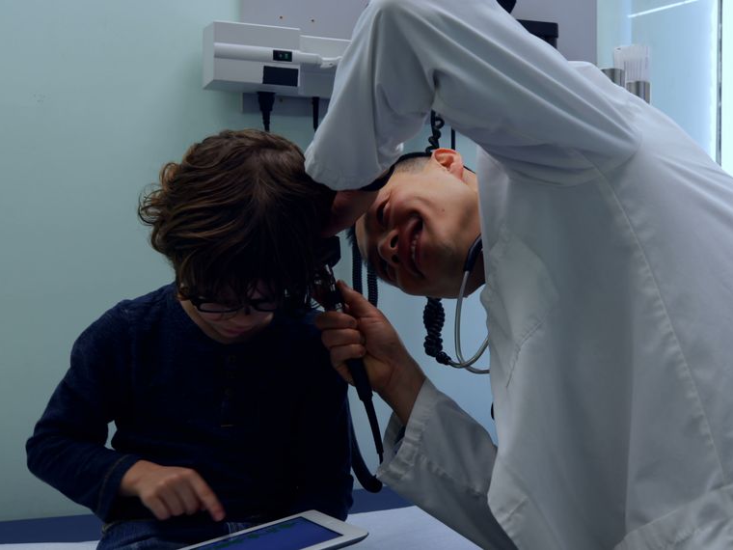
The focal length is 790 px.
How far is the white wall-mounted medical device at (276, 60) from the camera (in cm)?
196.5
